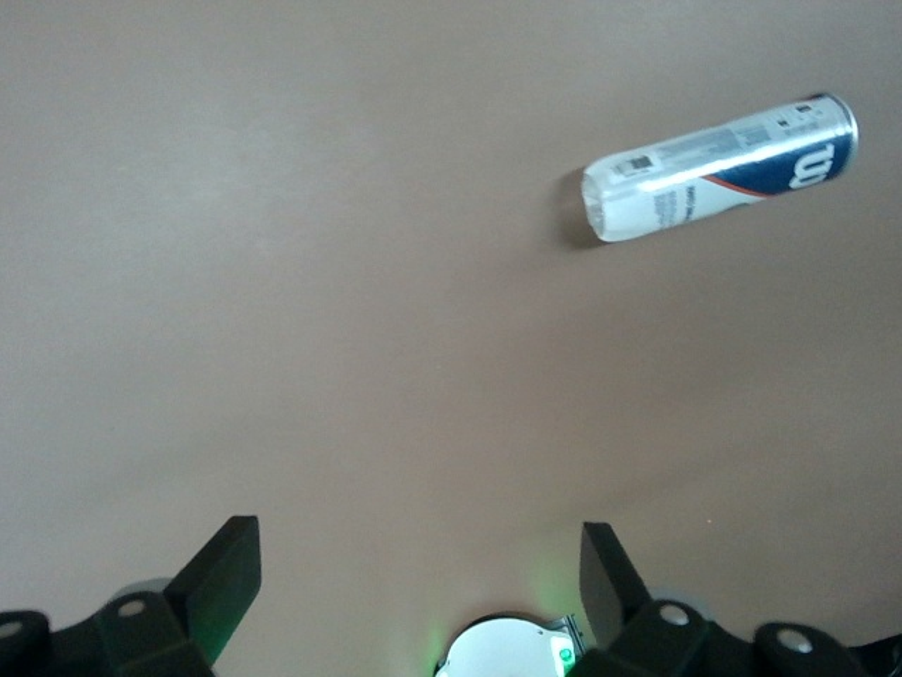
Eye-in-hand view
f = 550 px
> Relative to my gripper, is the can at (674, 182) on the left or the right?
Right.
